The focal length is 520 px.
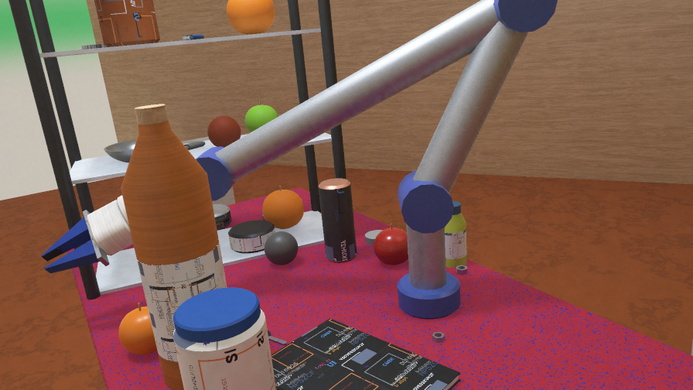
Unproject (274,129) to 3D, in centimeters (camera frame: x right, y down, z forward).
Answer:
(-9.5, -8.6, 69.3)

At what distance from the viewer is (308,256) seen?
913 millimetres

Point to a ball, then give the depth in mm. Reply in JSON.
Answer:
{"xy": [223, 131], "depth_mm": 883}

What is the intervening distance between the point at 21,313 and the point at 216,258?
7.660ft

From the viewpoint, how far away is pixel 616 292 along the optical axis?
2119 millimetres

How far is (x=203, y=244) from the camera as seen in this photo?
1.807 feet

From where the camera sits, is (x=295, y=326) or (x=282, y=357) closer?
(x=282, y=357)

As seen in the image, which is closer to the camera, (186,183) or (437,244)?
(186,183)

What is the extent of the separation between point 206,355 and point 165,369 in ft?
0.516

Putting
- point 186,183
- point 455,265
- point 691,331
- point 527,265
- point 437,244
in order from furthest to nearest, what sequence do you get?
1. point 527,265
2. point 691,331
3. point 455,265
4. point 437,244
5. point 186,183

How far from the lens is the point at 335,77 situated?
0.887 m

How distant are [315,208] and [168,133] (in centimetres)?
61.0

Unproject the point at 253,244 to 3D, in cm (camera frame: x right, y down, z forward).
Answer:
(-16.5, 8.8, 92.8)

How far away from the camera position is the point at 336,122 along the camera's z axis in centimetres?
67.8

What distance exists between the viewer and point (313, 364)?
1.948ft

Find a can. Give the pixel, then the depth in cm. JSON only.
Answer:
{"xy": [338, 220], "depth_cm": 84.8}

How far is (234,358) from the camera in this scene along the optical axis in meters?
0.466

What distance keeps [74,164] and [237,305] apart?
1.887 ft

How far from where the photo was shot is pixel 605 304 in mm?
2038
